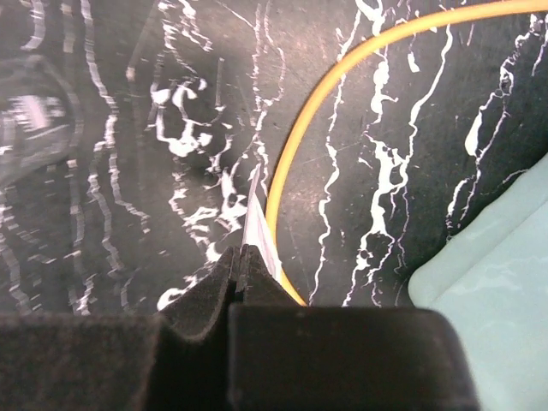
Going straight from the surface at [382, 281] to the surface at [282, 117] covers 0.14m.
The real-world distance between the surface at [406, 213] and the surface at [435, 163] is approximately 0.04m.
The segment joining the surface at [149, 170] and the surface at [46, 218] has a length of 0.07m.
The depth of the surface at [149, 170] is 0.22m.
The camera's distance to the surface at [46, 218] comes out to 0.22m.
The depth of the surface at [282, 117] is 0.22m.
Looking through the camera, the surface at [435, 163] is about 0.24m away.
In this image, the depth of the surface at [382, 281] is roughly 0.27m.
